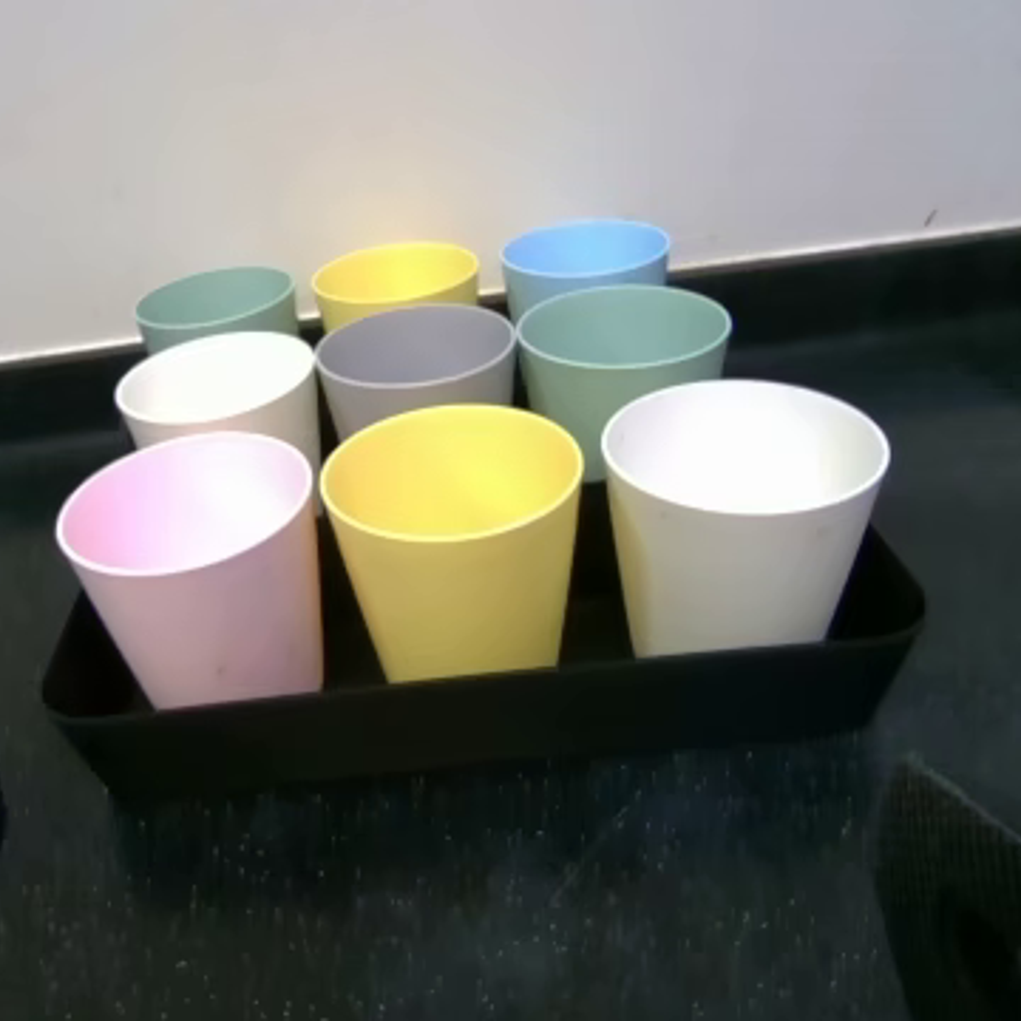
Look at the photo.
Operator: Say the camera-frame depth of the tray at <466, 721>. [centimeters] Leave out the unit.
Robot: 26.8
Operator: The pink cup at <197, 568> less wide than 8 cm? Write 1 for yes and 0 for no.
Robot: 1
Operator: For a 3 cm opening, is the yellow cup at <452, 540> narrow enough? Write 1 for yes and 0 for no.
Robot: 0
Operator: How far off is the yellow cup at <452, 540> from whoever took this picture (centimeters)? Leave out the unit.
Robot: 23.6
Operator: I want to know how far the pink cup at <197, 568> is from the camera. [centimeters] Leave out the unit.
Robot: 24.1
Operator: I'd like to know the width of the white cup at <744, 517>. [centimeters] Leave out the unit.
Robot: 6.7
